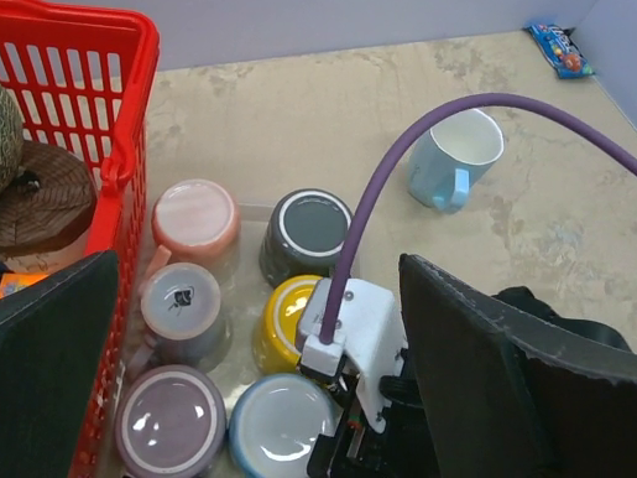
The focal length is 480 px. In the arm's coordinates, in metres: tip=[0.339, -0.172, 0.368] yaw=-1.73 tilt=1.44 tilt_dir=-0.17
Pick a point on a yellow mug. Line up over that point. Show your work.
Yellow mug: pixel (277, 354)
Spot straight below the gripper: (236, 413)
Error right in the image ~ 0.033 m
Error up in the image ~ 0.049 m
Image right, in the arm's axes = (cos(yaw), sin(yaw)) = (cos(-1.73), sin(-1.73)) = (-0.159, -0.987)
Image up, in the arm's axes = (-sin(yaw), cos(yaw)) = (0.987, -0.159)
Move = error right * image right + error up * image up = 0.033 * (-0.159, -0.987) + 0.049 * (0.987, -0.159) = (0.043, -0.040) m
New position = tip + move = (0.339, -0.172) + (0.043, -0.040) = (0.382, -0.212) m
Length of the move = sqrt(0.043**2 + (-0.040)**2) = 0.059 m
Lined up before the move (within 0.02 m)? 0.059 >= 0.02, so no
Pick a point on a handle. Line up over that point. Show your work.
Handle: pixel (447, 204)
Spot straight below the gripper: (236, 413)
Error right in the image ~ 0.209 m
Error up in the image ~ 0.205 m
Image right, in the arm's axes = (cos(yaw), sin(yaw)) = (cos(-1.73), sin(-1.73)) = (-0.159, -0.987)
Image up, in the arm's axes = (-sin(yaw), cos(yaw)) = (0.987, -0.159)
Move = error right * image right + error up * image up = 0.209 * (-0.159, -0.987) + 0.205 * (0.987, -0.159) = (0.169, -0.239) m
New position = tip + move = (0.339, -0.172) + (0.169, -0.239) = (0.508, -0.411) m
Length of the move = sqrt(0.169**2 + (-0.239)**2) = 0.293 m
Lined up before the move (within 0.02 m)? 0.293 >= 0.02, so no
